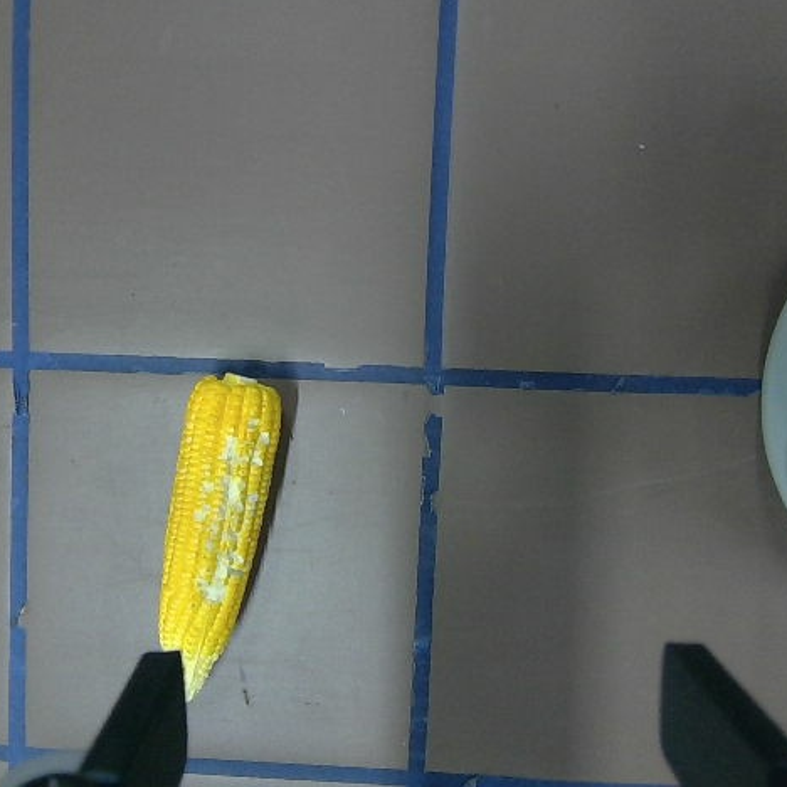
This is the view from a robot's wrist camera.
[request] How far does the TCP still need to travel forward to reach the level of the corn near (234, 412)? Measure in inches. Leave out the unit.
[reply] 9.7
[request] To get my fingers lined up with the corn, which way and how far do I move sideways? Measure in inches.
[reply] 3.0 to the left
